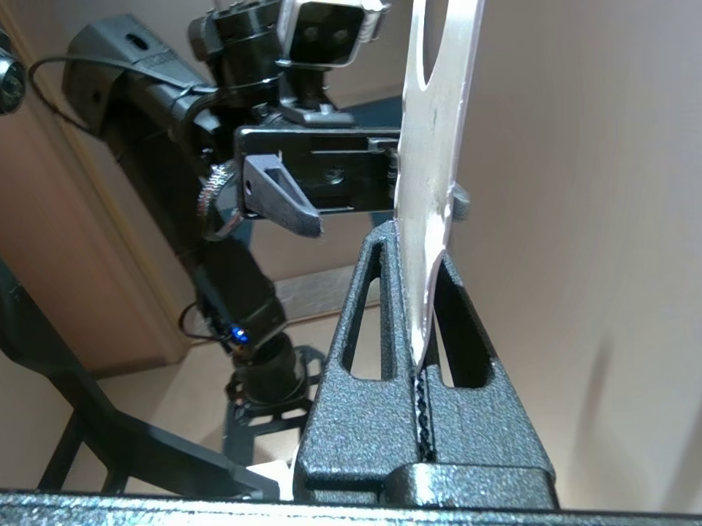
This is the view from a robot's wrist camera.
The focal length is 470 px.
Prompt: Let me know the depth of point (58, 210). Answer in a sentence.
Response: The depth at point (58, 210) is 128.1 cm.

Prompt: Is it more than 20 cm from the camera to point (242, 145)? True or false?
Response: true

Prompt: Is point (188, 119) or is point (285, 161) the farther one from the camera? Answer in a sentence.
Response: When point (188, 119) and point (285, 161) are compared by camera distance, the farther is point (188, 119).

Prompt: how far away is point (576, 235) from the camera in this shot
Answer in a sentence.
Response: In this image, the depth of point (576, 235) is roughly 61.2 cm.

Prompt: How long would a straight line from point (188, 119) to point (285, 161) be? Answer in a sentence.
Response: Measured in 3D, the distance from point (188, 119) to point (285, 161) is 15.8 cm.

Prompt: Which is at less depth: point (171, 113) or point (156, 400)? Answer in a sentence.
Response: Comparing point (171, 113) with point (156, 400), the nearer to the camera is point (171, 113).

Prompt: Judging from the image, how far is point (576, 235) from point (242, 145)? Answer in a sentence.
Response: The distance from point (576, 235) to point (242, 145) is 50.2 cm.

